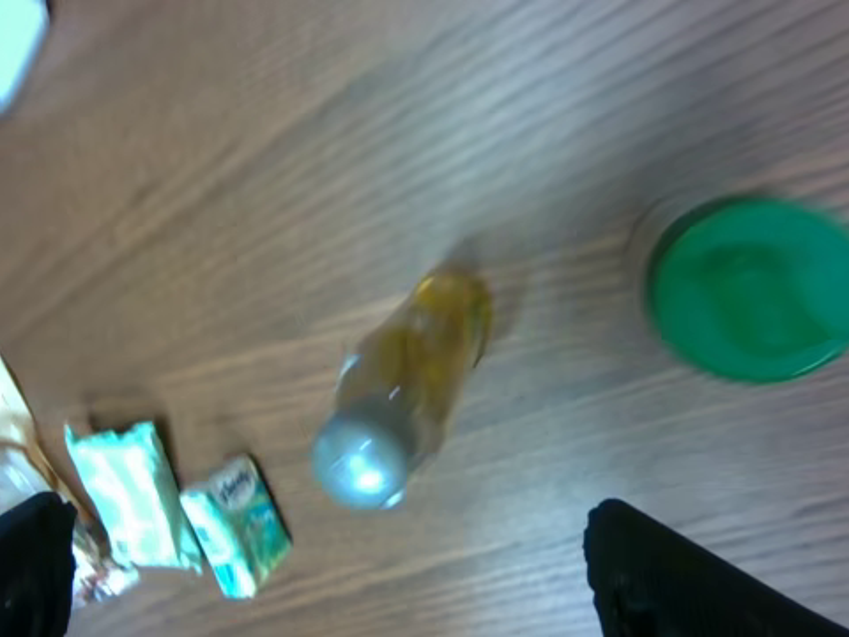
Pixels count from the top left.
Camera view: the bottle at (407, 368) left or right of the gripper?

right

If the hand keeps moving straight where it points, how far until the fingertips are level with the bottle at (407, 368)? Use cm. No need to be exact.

11

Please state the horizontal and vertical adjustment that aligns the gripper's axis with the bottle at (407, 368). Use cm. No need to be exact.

right: 2 / down: 3

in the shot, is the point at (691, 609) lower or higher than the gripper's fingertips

lower

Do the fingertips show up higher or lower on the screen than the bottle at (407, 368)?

lower

